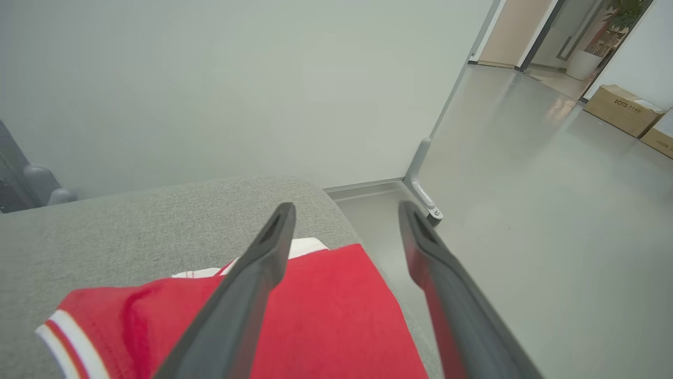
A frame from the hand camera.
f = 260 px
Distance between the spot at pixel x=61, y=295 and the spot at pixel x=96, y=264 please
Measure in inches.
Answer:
1.3
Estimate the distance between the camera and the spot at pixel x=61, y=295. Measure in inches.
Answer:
7.5
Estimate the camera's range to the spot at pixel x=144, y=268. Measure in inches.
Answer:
8.8
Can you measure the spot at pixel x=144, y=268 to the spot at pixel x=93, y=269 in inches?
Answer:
1.6
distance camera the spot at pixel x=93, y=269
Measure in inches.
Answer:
8.4
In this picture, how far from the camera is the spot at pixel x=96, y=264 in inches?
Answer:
8.5
